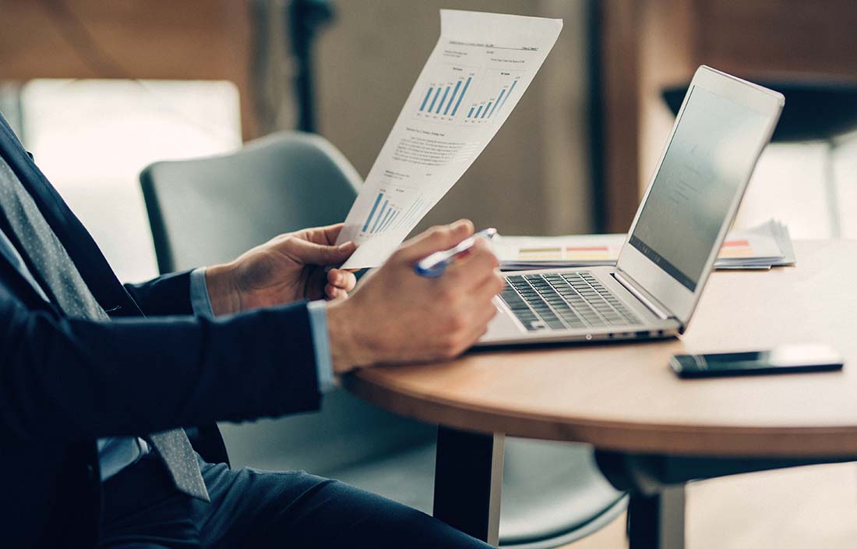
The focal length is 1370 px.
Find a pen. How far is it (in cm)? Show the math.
Location: (448, 256)
Edge pixels: (417, 274), (496, 229)
Span in pixels = √((496 - 417)² + (274 - 229)²) = 91 px
Actual span ≈ 7.6 cm
Distance = focal length · actual span / span in pixels = 1370 · 7.6 / 91 = 114.4 cm
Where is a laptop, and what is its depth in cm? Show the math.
Location: (654, 231)
Edge pixels: (556, 341), (774, 92)
Span in pixels = √((774 - 556)² + (341 - 92)²) = 331 px
Actual span ≈ 30.9 cm
Distance = focal length · actual span / span in pixels = 1370 · 30.9 / 331 = 127.9 cm
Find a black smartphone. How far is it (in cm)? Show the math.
Location: (759, 362)
Edge pixels: (669, 366), (841, 357)
Span in pixels = √((841 - 669)² + (366 - 357)²) = 172 px
Actual span ≈ 14.1 cm
Distance = focal length · actual span / span in pixels = 1370 · 14.1 / 172 = 112.3 cm
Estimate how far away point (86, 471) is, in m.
1.142
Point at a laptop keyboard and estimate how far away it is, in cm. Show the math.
Location: (564, 302)
Edge pixels: (502, 293), (640, 320)
Span in pixels = √((640 - 502)² + (320 - 293)²) = 141 px
Actual span ≈ 13.4 cm
Distance = focal length · actual span / span in pixels = 1370 · 13.4 / 141 = 130.2 cm
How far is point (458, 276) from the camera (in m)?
1.141
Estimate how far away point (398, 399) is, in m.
1.105
